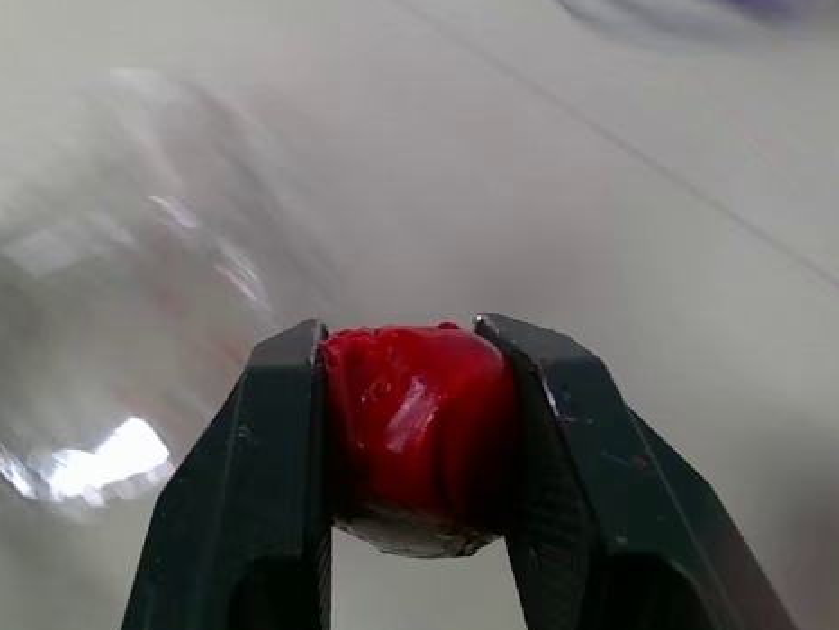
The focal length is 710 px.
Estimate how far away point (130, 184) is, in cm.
34.3
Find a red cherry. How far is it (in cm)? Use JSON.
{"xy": [416, 431], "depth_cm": 7.2}
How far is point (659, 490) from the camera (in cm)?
6.1
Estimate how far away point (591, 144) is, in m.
0.334
